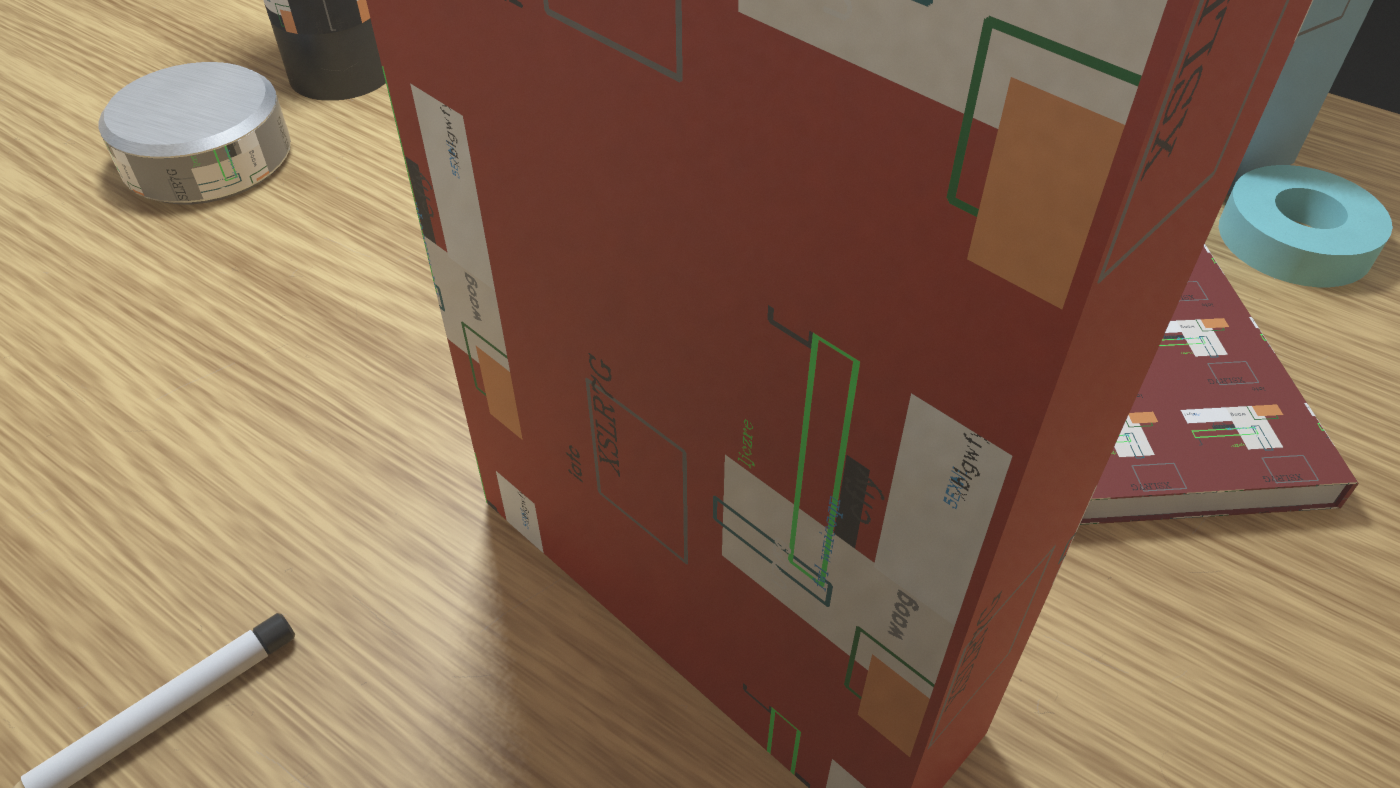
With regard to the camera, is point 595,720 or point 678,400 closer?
point 678,400

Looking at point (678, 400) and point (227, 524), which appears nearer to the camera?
point (678, 400)

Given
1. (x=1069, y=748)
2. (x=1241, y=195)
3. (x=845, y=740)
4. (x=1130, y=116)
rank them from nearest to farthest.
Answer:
(x=1130, y=116)
(x=845, y=740)
(x=1069, y=748)
(x=1241, y=195)

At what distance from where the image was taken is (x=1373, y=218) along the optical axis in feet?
1.61

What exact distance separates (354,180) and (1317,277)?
468mm

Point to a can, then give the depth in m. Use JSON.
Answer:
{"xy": [195, 132], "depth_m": 0.510}

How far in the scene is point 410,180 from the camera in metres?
0.29

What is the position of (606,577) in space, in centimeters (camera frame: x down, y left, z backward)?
(6.1, 3.1, -35.1)

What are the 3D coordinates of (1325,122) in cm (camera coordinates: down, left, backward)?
(-15.0, -34.5, -58.2)

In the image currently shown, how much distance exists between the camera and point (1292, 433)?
404 millimetres

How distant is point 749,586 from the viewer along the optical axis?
279 mm

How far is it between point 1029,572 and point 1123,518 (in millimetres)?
180

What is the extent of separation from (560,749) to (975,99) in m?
0.26

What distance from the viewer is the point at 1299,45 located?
18.79 inches

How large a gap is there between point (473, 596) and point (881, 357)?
228 mm

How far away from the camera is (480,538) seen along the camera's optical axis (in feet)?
1.28

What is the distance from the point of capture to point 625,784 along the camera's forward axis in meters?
0.33

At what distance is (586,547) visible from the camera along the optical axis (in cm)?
34.9
